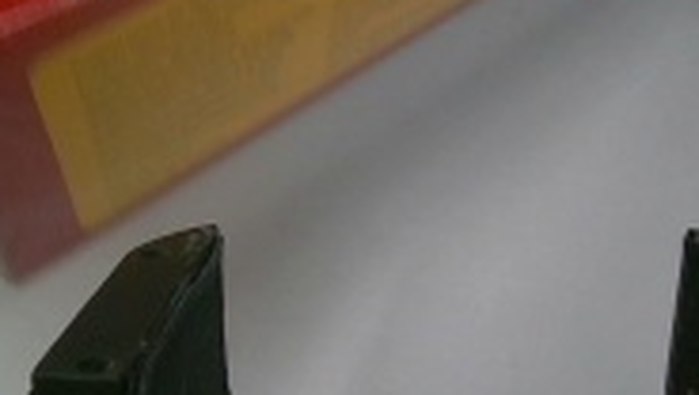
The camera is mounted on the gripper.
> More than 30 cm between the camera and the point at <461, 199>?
No
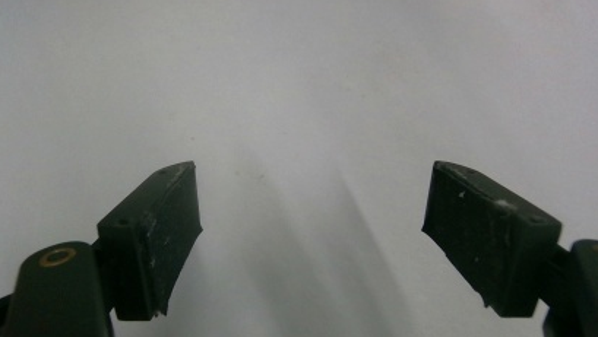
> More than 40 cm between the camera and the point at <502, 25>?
No
